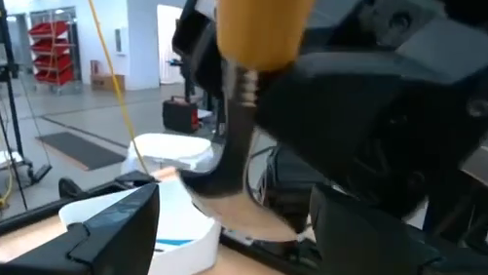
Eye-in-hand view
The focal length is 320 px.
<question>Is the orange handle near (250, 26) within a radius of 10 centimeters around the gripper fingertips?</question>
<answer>Yes.</answer>
